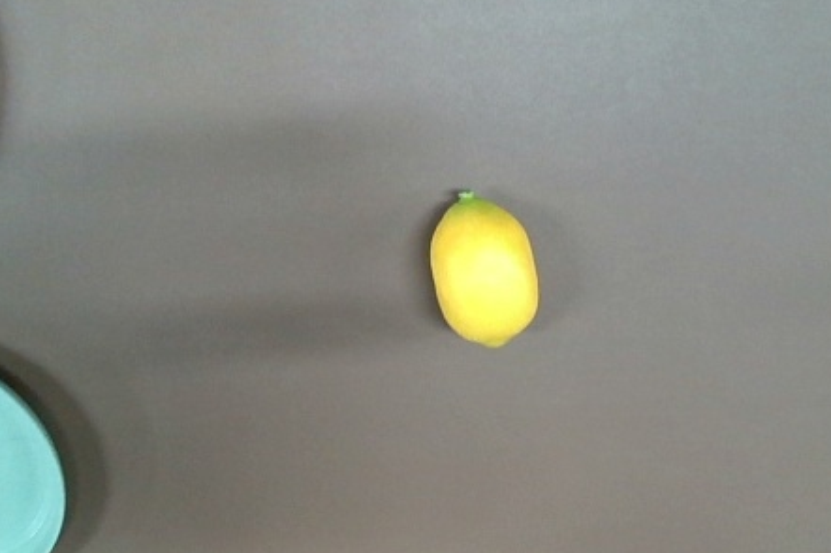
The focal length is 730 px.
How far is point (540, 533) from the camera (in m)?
0.533
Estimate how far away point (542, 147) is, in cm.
43.5
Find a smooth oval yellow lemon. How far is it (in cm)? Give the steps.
Position in the image: (484, 264)
Edge pixels: (468, 193), (499, 344)
Apparent size = sqrt((499 - 468)^2 + (344 - 193)^2) = 154 px
Actual size ≈ 8.9 cm
Distance from the camera = focal length * actual size / apparent size = 730 * 8.9 / 154 = 42.2 cm
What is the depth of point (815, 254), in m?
0.462
